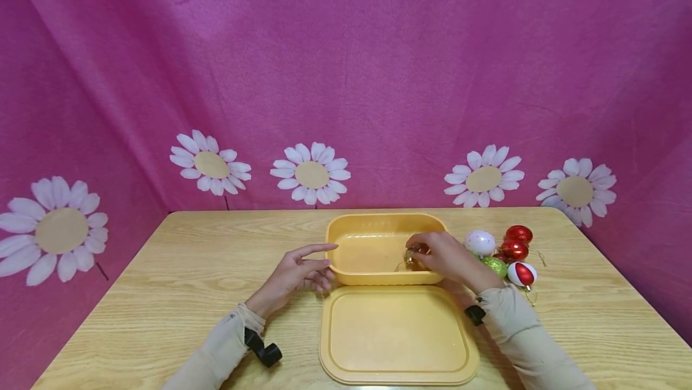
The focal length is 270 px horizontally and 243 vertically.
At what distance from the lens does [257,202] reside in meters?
0.692

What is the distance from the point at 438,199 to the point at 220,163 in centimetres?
52.5

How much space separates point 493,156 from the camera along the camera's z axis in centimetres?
59.0

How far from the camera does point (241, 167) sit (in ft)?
1.975

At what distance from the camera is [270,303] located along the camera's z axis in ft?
1.405

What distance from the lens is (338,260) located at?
0.565 m

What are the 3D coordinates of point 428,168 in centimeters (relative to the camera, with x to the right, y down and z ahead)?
(19.4, -6.8, 60.7)

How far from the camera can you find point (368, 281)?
50.2 cm

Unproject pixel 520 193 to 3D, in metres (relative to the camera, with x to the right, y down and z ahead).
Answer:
(0.430, -0.005, 0.651)

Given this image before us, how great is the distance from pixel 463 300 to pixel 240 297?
0.407 meters

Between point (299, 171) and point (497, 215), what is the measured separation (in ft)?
1.620

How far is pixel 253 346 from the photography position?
388mm

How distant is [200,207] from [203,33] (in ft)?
1.454

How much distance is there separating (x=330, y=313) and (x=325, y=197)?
0.302m

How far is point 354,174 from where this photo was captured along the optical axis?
62.7cm

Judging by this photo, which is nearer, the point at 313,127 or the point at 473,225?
the point at 313,127

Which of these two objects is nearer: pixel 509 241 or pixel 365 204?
pixel 509 241

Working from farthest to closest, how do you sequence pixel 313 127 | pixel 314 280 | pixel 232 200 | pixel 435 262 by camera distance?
pixel 232 200 > pixel 313 127 > pixel 314 280 > pixel 435 262

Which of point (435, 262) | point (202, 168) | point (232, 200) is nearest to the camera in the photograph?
point (435, 262)

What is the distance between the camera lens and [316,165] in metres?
0.619

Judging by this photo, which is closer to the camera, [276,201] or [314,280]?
[314,280]

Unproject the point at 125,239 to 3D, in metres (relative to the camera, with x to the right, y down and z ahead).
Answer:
(-0.455, 0.104, 0.571)

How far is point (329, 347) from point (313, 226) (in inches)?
11.57
